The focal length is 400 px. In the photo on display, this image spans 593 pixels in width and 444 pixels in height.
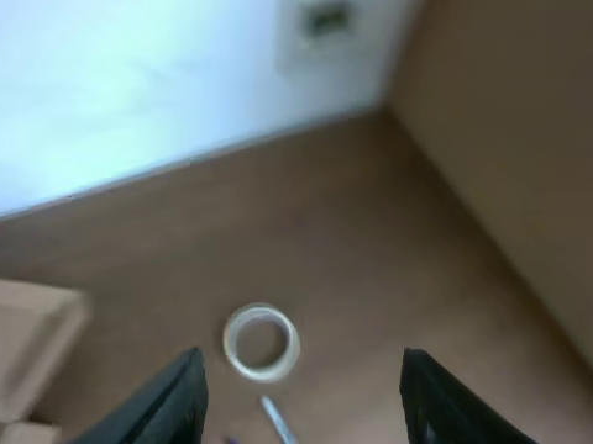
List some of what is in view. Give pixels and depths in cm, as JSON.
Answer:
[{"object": "white tape roll", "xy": [261, 341], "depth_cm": 54.9}]

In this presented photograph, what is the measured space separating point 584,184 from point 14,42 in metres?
0.678

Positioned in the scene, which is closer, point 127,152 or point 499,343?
point 499,343

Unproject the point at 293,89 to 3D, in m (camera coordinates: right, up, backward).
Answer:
(-0.005, 0.222, -0.669)

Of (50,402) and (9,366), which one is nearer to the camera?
(9,366)

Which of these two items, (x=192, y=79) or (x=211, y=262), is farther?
(x=211, y=262)

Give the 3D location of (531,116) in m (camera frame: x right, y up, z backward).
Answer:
(0.319, 0.143, -0.531)

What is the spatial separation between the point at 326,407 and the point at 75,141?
1.623 feet

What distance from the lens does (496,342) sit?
57.6 centimetres

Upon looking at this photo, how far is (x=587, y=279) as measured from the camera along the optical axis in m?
0.535

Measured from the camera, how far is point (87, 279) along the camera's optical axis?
1.869 ft

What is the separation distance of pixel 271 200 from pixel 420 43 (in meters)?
0.367

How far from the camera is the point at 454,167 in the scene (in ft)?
2.291

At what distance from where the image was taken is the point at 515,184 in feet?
1.938

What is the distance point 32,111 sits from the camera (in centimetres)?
49.5

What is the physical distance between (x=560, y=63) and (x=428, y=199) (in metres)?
0.283

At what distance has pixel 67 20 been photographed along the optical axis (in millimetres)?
426

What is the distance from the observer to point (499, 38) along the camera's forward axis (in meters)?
0.536
